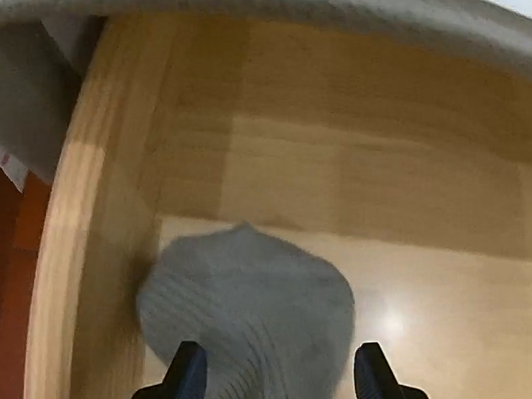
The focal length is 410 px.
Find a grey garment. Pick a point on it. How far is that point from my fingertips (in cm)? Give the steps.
Where the fingertips would meet: at (277, 346), depth ≈ 13.1 cm
Grey garment: at (269, 309), depth ≈ 13.7 cm
Ahead = object depth - fingertip depth = 13.7 - 13.1 = 0.6 cm
Right of the fingertips ≈ -0.3 cm
Down from the fingertips ≈ -1.1 cm
Total distance = √(ahead² + right² + down²) = √(0.6² + (-0.3)² + (-1.1)²) = 1.3 cm
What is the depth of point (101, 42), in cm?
12.4
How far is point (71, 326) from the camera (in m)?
0.105
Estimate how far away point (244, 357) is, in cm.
13.4
